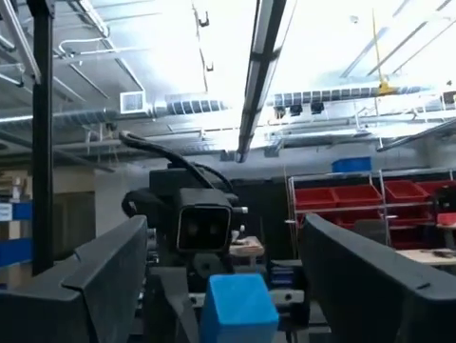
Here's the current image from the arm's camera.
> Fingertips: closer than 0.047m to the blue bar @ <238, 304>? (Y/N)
N
